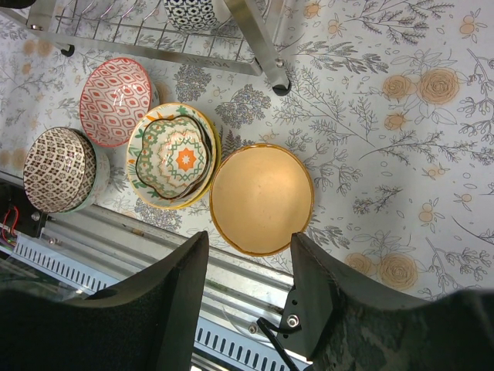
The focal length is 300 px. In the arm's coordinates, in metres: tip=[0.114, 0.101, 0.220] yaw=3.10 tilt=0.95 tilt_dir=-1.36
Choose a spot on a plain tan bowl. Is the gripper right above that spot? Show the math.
Plain tan bowl: pixel (261, 197)
Spot straight below the gripper: (304, 213)
Offset right in the image ≈ -0.057 m
Offset up in the image ≈ 0.017 m
Image right, in the arm's axes = (cos(yaw), sin(yaw)) = (cos(3.10), sin(3.10)) = (-0.999, 0.042)
Image up, in the arm's axes = (-sin(yaw), cos(yaw)) = (-0.042, -0.999)
Move = offset right * image right + offset up * image up = -0.057 * (-0.999, 0.042) + 0.017 * (-0.042, -0.999) = (0.056, -0.019) m
New position = tip + move = (0.114, 0.101) + (0.056, -0.019) = (0.170, 0.082) m
Distance to move = sqrt(0.056^2 + (-0.019)^2) = 0.059 m
Lined up (within 0.02 m)? 0.059 >= 0.02, so no
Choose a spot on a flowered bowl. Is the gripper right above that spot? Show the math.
Flowered bowl: pixel (119, 92)
Spot straight below the gripper: (304, 213)
Offset right in the image ≈ -0.256 m
Offset up in the image ≈ 0.162 m
Image right, in the arm's axes = (cos(yaw), sin(yaw)) = (cos(3.10), sin(3.10)) = (-0.999, 0.042)
Image up, in the arm's axes = (-sin(yaw), cos(yaw)) = (-0.042, -0.999)
Move = offset right * image right + offset up * image up = -0.256 * (-0.999, 0.042) + 0.162 * (-0.042, -0.999) = (0.249, -0.173) m
New position = tip + move = (0.114, 0.101) + (0.249, -0.173) = (0.363, -0.072) m
Distance to move = sqrt(0.249^2 + (-0.173)^2) = 0.303 m
Lined up (within 0.02 m)? 0.303 >= 0.02, so no
